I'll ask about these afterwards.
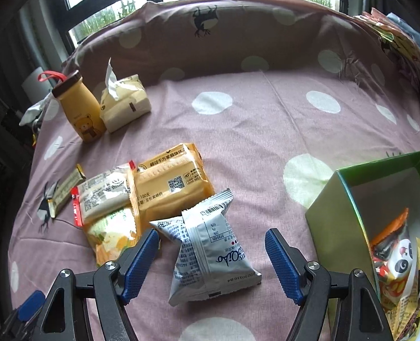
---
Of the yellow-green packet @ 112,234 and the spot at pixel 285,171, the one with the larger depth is the spot at pixel 285,171.
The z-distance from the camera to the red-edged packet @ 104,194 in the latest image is 167 millimeters.
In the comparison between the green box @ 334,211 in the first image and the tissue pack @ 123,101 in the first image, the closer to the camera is the green box.
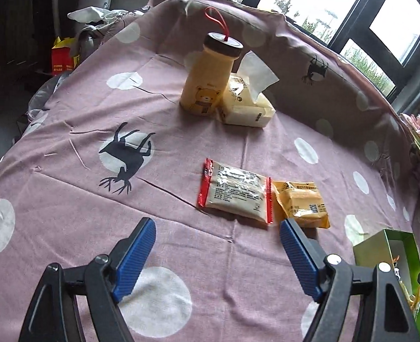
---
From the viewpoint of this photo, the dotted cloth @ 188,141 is 272 millimeters away.
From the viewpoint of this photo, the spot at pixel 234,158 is 284 millimeters away.
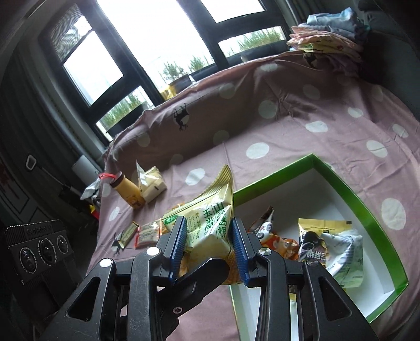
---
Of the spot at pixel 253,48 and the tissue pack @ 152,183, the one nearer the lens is the tissue pack @ 152,183.
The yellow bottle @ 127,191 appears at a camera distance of 493 millimeters.
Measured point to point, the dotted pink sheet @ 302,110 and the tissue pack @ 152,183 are 543 millimeters apart.
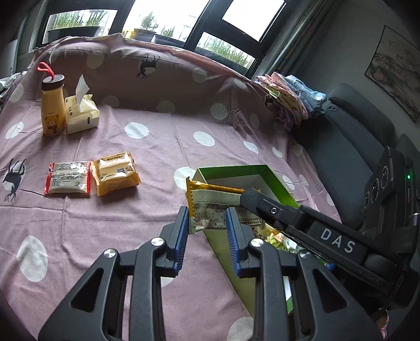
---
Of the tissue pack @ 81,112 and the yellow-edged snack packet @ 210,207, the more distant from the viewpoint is the tissue pack.
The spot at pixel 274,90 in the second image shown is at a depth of 462 millimeters.
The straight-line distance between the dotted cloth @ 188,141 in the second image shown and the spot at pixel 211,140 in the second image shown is 38 millimeters.
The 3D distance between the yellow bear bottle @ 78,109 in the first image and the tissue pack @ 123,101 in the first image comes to 89 millimeters.
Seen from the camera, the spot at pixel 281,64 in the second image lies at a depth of 424 millimeters.
